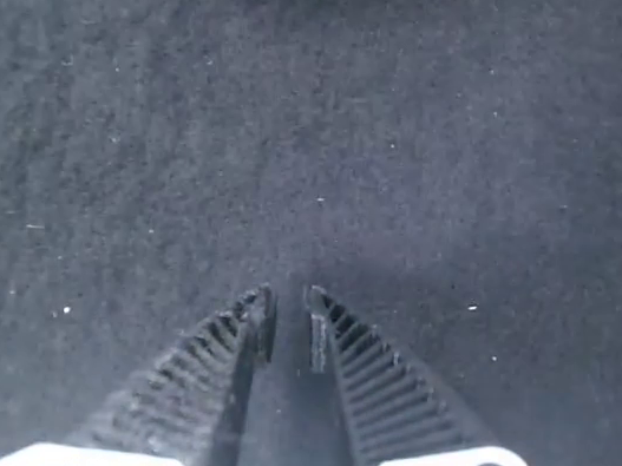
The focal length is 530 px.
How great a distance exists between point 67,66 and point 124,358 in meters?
0.076

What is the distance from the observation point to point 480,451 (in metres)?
0.080

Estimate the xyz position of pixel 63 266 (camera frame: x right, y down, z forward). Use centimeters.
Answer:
(-6.2, 0.8, 13.7)

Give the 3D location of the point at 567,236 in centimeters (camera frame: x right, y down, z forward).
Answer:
(6.5, 0.1, 13.5)

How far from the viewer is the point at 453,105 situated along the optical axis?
0.137 m

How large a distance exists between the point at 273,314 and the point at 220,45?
0.232 ft

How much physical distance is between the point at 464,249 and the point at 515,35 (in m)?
0.057

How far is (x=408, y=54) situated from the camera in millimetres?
138

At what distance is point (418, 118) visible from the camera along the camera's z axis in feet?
0.449

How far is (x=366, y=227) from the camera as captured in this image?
0.136 metres

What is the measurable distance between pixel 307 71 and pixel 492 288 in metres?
0.073

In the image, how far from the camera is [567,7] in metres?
0.137

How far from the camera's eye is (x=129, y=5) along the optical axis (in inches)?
5.48

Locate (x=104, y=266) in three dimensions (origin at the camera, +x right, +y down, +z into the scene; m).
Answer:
(-0.052, 0.008, 0.136)

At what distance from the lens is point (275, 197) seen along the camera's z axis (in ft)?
0.449

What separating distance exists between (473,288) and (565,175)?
0.123 feet

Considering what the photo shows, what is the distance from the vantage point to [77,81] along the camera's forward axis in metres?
0.139

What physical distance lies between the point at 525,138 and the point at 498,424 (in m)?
0.072
